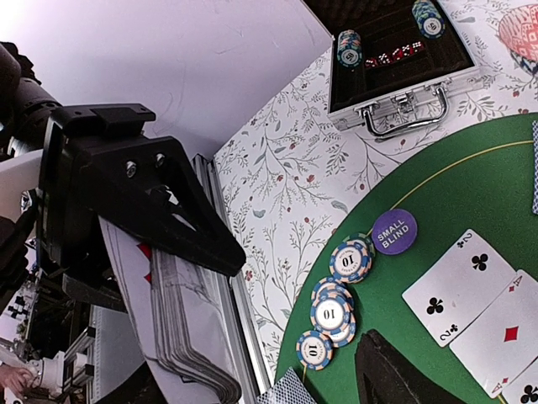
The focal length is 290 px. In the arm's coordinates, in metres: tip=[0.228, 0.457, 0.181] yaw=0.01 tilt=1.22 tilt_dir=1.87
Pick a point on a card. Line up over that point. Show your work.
Card: pixel (462, 284)
Going straight down, the gripper lands at: (399, 360)
Error right in the picture ~ 0.066 m
Error up in the picture ~ 0.046 m
Picture right, in the arm's axes = (cos(yaw), sin(yaw)) = (cos(0.01), sin(0.01)) = (1.000, 0.010)
Picture up, in the arm's axes = (-sin(yaw), cos(yaw)) = (-0.010, 1.000)
Move = error right * picture right + error up * picture up = 0.066 * (1.000, 0.010) + 0.046 * (-0.010, 1.000) = (0.066, 0.047) m
New position = tip + move = (0.228, 0.457) + (0.066, 0.047) = (0.294, 0.504) m
Distance to move = sqrt(0.066**2 + 0.047**2) = 0.081 m
Lined up before the move (within 0.02 m)? 0.081 >= 0.02, so no
